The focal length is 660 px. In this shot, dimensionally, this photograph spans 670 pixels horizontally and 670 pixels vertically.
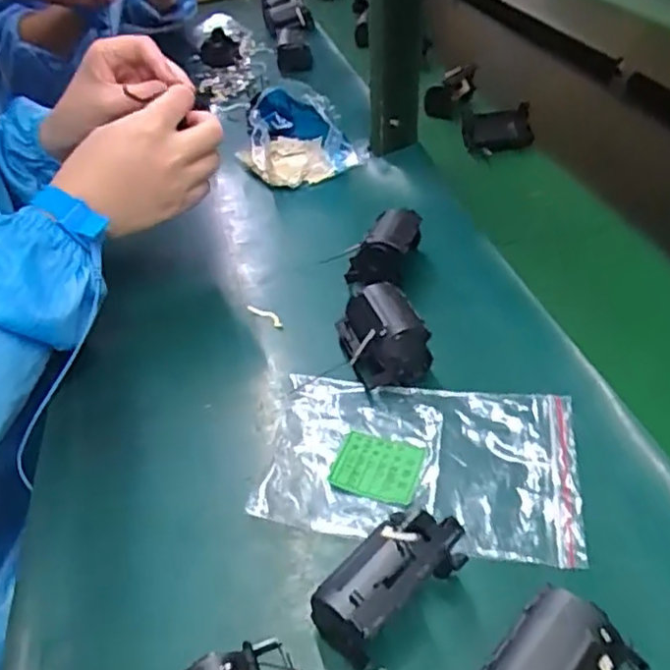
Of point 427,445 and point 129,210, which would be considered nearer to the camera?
point 427,445

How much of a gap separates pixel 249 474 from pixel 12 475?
0.889 ft

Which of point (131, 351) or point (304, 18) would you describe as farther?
point (304, 18)

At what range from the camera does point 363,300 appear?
18.41 inches

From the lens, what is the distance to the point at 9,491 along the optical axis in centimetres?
55.6

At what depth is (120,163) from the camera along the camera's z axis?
0.472m

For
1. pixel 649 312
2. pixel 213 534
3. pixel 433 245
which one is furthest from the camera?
pixel 649 312

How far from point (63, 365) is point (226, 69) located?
674 mm

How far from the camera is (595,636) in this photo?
0.269 metres

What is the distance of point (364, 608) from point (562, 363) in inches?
8.96

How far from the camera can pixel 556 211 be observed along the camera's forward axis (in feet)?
2.186

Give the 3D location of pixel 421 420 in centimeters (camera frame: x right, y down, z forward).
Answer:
(5.4, 5.4, 41.8)

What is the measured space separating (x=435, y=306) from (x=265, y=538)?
0.749 ft

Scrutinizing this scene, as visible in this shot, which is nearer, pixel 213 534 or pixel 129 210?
pixel 213 534

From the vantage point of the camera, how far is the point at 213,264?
57.3 cm

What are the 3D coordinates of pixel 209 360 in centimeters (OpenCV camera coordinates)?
(-9.4, 1.9, 49.3)

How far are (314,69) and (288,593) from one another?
82.7 cm

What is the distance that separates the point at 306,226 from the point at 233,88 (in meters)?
0.334

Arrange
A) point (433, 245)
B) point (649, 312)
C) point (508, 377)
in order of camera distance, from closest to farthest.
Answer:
point (508, 377) < point (433, 245) < point (649, 312)

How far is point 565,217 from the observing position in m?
0.670

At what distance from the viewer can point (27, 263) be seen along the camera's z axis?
432mm

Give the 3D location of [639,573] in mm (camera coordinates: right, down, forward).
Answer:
(146, 114, 321)

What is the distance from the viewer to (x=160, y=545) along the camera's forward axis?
36.6 centimetres
